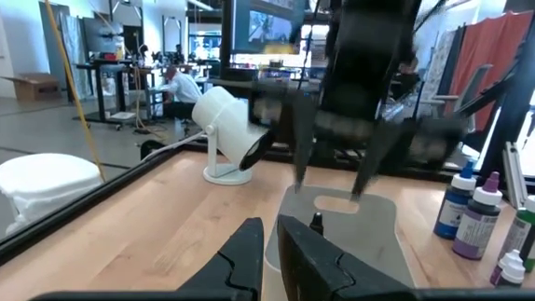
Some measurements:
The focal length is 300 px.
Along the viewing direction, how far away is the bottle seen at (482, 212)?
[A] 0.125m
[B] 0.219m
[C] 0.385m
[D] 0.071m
[C] 0.385m

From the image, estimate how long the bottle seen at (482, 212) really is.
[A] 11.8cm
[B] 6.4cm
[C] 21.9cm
[A] 11.8cm

